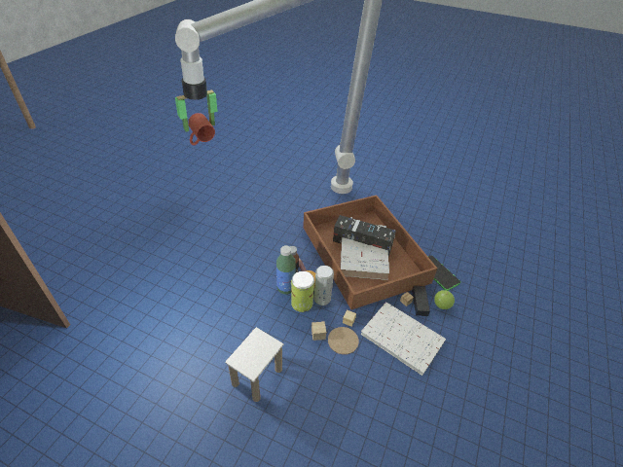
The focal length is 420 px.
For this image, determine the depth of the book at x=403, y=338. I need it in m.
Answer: 1.20 m
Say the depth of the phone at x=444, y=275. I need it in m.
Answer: 1.39 m
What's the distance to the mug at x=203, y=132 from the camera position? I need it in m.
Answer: 1.50 m
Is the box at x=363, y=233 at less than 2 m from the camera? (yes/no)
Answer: yes
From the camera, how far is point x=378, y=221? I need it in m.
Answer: 1.59 m
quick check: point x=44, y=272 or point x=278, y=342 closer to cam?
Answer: point x=278, y=342
